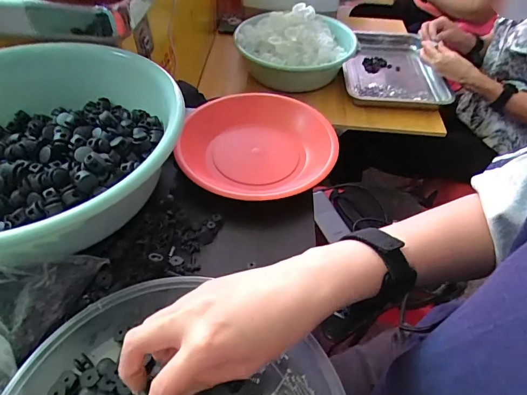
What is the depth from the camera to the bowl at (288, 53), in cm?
97.2
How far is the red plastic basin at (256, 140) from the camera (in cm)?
46.4
